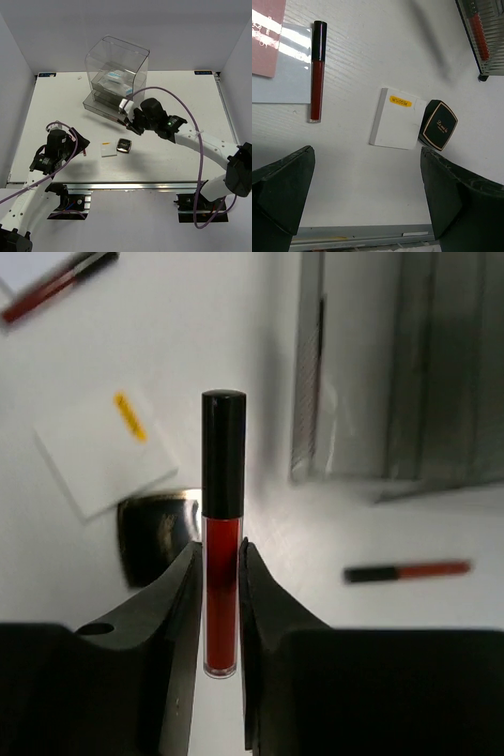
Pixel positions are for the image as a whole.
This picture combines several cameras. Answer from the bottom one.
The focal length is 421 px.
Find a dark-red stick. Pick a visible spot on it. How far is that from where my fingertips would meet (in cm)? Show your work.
Where the fingertips would meet: at (222, 552), depth: about 14.9 cm
Dark-red stick: at (224, 457), depth: about 12.4 cm
Forward = object depth - fingertip depth = 12.4 - 14.9 = -2.5 cm
Right of the fingertips: about 0.2 cm
Down from the fingertips: about -3.1 cm
Straight-line distance = sqrt(forward^2 + right^2 + down^2) = sqrt((-2.5)^2 + 0.2^2 + (-3.1)^2) = 4.0 cm
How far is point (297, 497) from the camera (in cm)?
32.7
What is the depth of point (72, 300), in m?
0.315
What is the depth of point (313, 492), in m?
0.329
